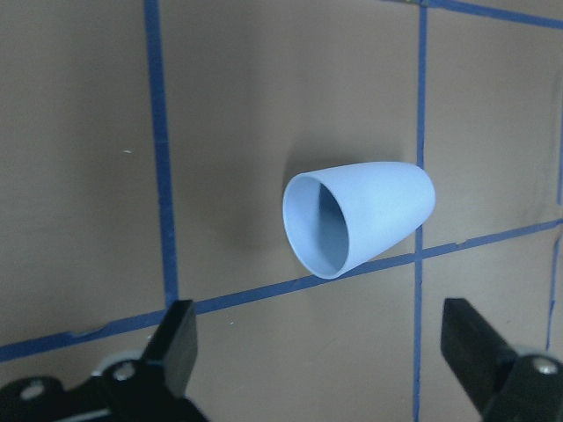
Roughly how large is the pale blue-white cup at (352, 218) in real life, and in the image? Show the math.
True size ~ 12.2 cm
Opposite edges: (286, 232), (434, 202)
Size in the image = sqrt((434 - 286)**2 + (232 - 202)**2) = 151 px
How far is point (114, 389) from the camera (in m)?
0.093
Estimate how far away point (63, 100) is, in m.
0.249
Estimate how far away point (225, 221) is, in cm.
30.8
